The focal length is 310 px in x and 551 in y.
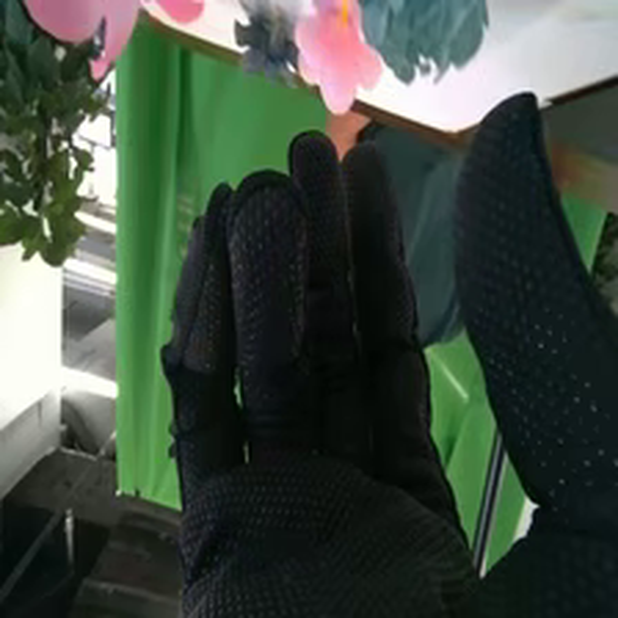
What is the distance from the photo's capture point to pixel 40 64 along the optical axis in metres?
1.893

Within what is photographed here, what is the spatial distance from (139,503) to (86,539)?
39.3 centimetres

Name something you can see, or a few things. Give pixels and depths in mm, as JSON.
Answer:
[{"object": "grey-blue flower", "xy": [268, 40], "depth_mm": 210}]

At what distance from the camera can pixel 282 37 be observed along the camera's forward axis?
209mm

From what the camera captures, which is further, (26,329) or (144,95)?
(26,329)

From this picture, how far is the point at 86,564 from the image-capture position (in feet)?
7.354

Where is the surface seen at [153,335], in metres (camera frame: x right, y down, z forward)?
(-0.686, 0.068, 1.341)

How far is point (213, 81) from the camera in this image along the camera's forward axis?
124.8 centimetres

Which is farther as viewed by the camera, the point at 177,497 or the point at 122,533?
the point at 122,533

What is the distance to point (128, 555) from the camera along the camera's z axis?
7.694 feet

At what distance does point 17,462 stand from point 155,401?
215.0cm

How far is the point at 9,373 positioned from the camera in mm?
2372

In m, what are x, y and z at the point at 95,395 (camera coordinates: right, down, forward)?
(-2.129, 0.491, 3.035)

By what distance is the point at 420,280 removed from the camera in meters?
0.846

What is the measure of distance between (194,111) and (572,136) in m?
1.309

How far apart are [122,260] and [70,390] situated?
2.376m

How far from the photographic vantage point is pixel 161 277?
131.5cm
